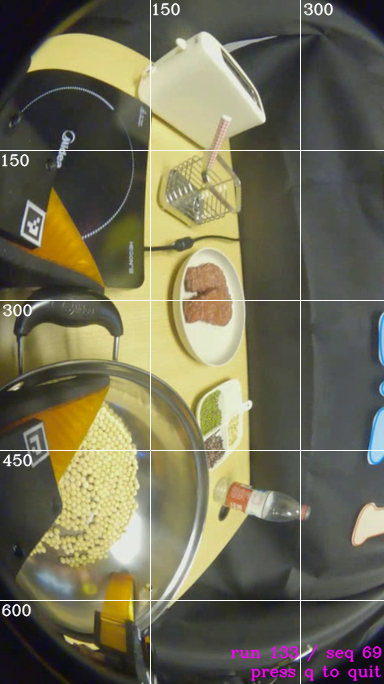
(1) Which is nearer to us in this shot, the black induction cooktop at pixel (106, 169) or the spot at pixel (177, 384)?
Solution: black induction cooktop at pixel (106, 169)
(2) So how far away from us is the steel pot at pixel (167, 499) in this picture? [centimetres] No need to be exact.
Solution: 23
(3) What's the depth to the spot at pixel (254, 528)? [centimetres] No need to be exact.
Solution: 61
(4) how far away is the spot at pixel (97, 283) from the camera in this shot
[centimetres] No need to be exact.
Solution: 13
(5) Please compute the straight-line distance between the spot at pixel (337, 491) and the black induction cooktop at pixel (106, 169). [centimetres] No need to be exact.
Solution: 81
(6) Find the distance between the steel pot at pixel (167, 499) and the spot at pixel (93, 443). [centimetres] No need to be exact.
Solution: 11
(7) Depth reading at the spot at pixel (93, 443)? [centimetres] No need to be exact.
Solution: 19
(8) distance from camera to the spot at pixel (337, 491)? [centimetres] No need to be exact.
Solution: 43
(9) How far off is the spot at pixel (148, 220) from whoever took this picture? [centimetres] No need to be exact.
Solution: 33
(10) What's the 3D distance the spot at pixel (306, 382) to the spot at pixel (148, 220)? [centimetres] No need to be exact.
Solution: 49
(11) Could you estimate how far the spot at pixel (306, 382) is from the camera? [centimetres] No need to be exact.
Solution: 49
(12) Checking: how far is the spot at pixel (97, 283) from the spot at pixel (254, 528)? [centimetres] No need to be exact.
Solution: 86
